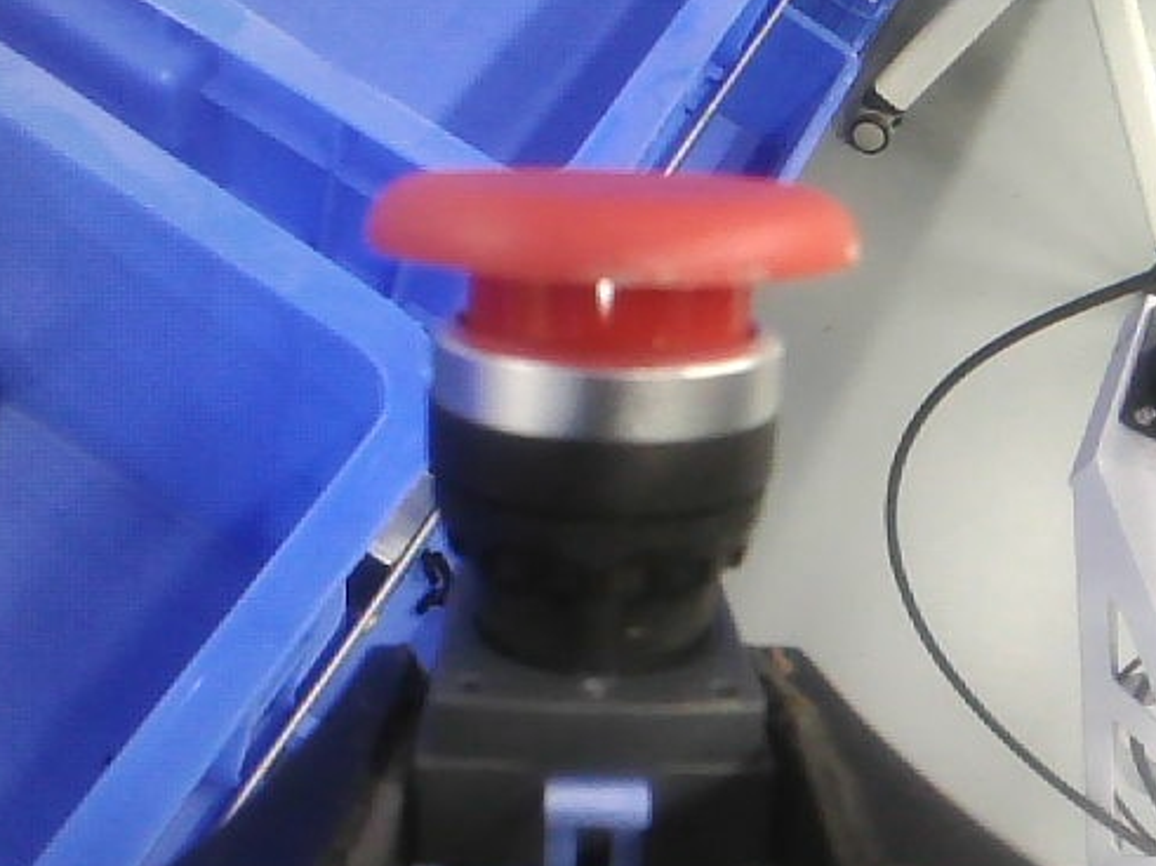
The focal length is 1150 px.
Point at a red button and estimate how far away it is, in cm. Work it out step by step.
Position in the image: (601, 269)
Edges: (610, 366), (616, 173)
Apparent size = √((616 - 610)² + (366 - 173)²) = 193 px
Actual size ≈ 1.5 cm
Depth = focal length · actual size / apparent size = 1150 · 1.5 / 193 = 8.9 cm
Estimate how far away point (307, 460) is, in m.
0.322
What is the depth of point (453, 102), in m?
0.512
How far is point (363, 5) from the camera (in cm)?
52.2
